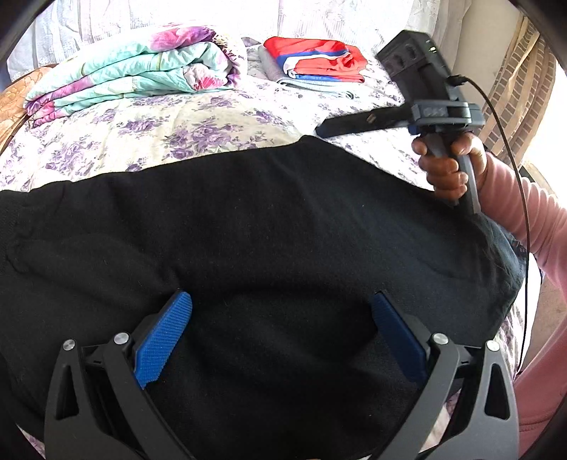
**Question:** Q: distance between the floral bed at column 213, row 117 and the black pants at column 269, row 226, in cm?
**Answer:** Around 16.2 cm

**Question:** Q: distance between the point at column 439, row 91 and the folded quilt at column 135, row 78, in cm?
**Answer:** Around 37.7 cm

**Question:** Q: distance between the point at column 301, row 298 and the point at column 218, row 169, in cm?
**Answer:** Around 10.1 cm

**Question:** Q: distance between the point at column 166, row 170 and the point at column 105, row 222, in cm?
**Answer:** Around 5.6 cm

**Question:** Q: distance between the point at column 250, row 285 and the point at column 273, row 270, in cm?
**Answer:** Around 1.4 cm

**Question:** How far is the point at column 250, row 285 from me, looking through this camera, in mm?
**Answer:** Around 103 mm

